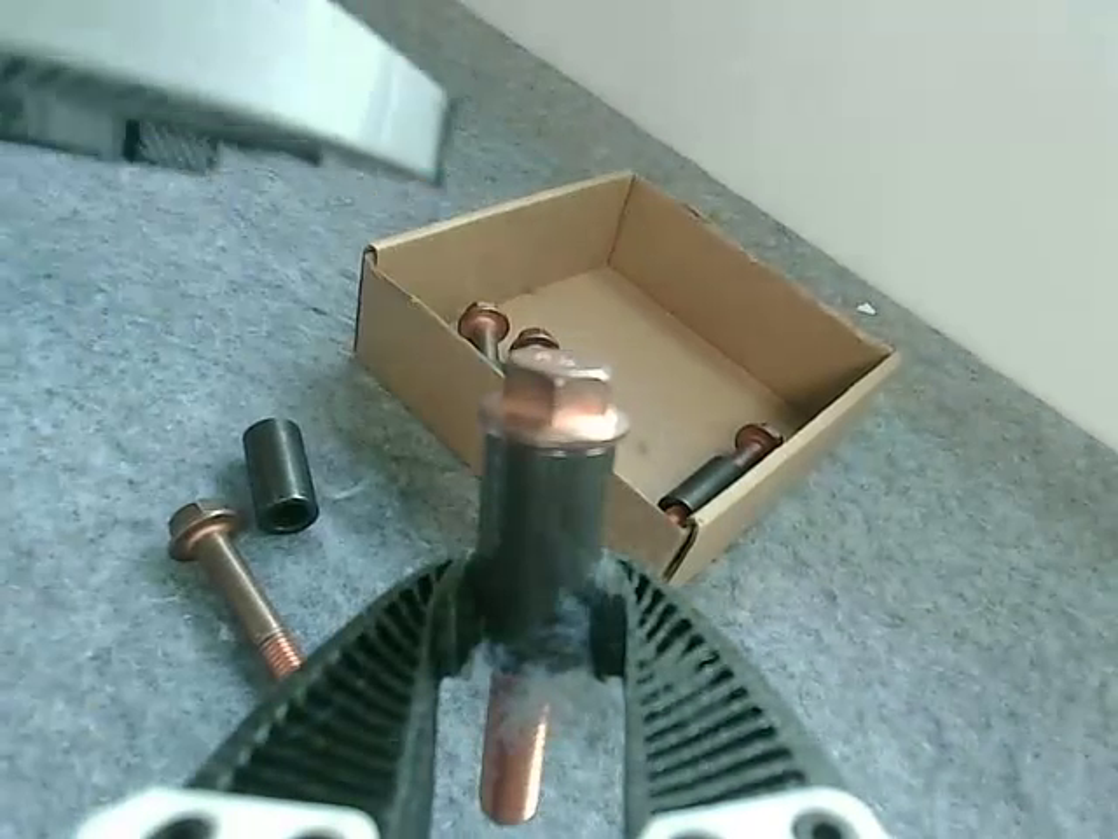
Query: how long the dark metal sleeve at (282, 485) in real life
Result: About 3.6 cm.
Query: quick check: the box or the dark metal sleeve at (282, 485) closer to cam?
Result: It looks like the dark metal sleeve is nearer.
Query: How far is the bare bolt at (203, 525) from where the picture was taken?
Result: The bare bolt at (203, 525) sits about 21.8 cm away.
